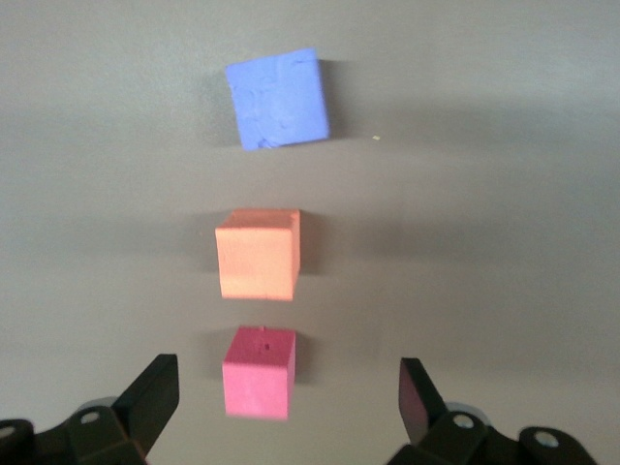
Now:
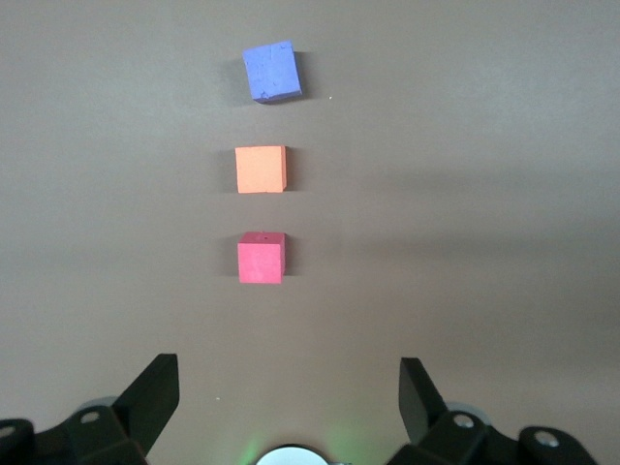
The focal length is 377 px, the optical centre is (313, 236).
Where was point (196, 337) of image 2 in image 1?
[171, 450]
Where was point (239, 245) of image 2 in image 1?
[225, 367]
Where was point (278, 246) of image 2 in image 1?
[284, 370]
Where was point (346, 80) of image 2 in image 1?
[403, 110]
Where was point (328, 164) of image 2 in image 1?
[367, 238]
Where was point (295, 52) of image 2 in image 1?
[322, 63]
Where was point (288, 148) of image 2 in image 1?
[304, 214]
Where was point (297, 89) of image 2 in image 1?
[322, 134]
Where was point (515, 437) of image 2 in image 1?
on the gripper
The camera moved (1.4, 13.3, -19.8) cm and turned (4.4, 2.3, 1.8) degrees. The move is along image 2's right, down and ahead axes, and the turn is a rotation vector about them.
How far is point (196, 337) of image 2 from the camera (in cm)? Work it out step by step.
In image 1: (171, 450)
Lens distortion: small
Corrected for the turn = (171, 450) rotated by (-4.4, -2.3, -1.8) degrees = (154, 499)
Parallax in y = 499 - 337 = 162 px
Pixels from centre = 499 - 236 = 263 px
Depth = (focal length · move down - pixels from centre · move ahead) / parallax = (377 · 13.3 - 263 · (-19.8)) / 162 = (5014.1 - (-5207.4)) / 162 = 10221.5 / 162 = 63.1 cm
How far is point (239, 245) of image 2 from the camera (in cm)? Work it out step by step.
In image 1: (225, 367)
Lens distortion: small
Corrected for the turn = (225, 367) rotated by (-4.4, -2.3, -1.8) degrees = (211, 405)
Parallax in y = 405 - 245 = 160 px
Pixels from centre = 405 - 236 = 169 px
Depth = (focal length · move down - pixels from centre · move ahead) / parallax = (377 · 13.3 - 169 · (-19.8)) / 160 = (5014.1 - (-3346.2)) / 160 = 8360.3 / 160 = 52.3 cm
